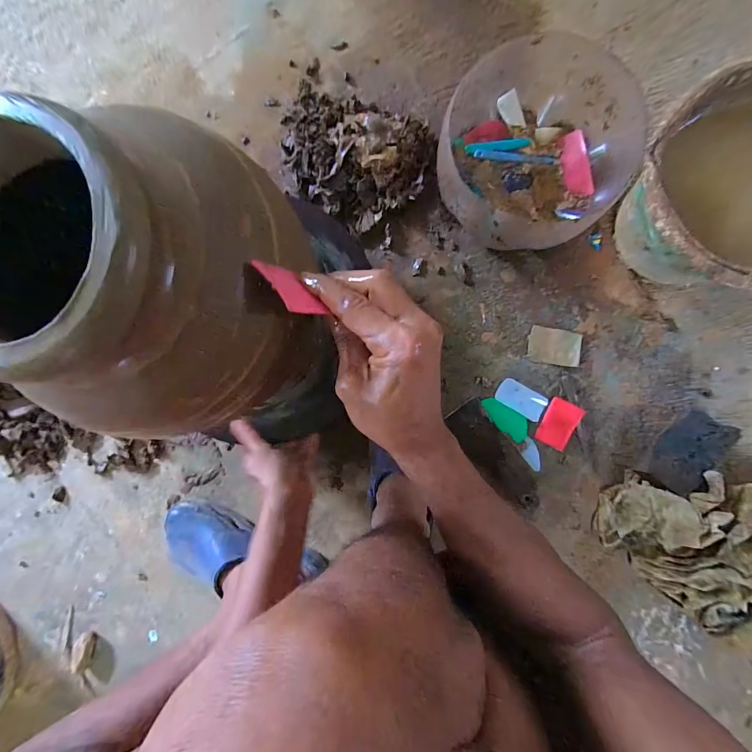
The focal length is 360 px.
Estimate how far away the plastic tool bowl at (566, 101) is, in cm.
52.6
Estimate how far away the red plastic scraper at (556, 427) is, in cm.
56.4
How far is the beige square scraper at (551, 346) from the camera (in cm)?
56.8
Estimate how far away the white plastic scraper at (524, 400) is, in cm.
57.0
